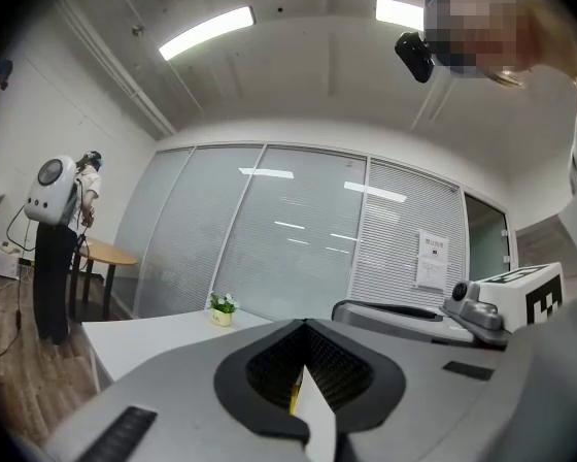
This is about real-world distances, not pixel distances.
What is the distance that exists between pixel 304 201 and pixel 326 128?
3.429 feet

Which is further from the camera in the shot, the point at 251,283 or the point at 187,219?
the point at 187,219

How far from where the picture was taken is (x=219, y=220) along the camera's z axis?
1.511 metres

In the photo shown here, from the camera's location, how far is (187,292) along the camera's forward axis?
1.351m

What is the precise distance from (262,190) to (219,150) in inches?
39.59

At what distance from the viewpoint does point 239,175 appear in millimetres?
1650

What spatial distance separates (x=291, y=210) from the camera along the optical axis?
1.386 meters

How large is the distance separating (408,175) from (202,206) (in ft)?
7.226

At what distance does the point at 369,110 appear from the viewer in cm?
165.6

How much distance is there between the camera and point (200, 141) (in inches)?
80.87

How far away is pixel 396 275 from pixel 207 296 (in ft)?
5.390

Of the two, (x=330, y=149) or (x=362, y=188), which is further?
(x=330, y=149)

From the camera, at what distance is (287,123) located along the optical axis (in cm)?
180.4

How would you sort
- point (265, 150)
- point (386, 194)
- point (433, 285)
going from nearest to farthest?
point (433, 285) → point (386, 194) → point (265, 150)

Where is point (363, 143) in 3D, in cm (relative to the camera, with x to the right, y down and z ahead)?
(80.1, -97.6, 148.7)

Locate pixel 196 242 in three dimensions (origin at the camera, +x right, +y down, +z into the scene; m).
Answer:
(-0.950, 0.112, 1.493)

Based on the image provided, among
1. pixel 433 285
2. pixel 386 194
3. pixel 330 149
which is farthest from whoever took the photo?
pixel 330 149

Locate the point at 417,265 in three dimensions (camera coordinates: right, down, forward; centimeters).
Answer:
(105.2, 27.1, 100.5)

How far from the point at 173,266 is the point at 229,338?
1.873 m

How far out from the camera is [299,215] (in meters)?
1.359

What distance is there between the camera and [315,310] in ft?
3.544

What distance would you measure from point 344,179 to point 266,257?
1012 millimetres

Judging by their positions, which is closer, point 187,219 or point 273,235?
point 273,235
